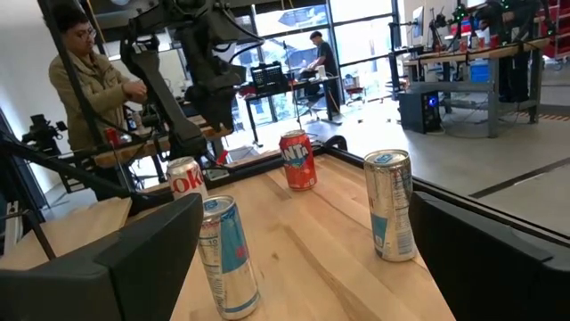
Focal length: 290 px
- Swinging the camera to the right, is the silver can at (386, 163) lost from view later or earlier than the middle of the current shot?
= later
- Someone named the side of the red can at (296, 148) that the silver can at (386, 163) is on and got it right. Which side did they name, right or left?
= right
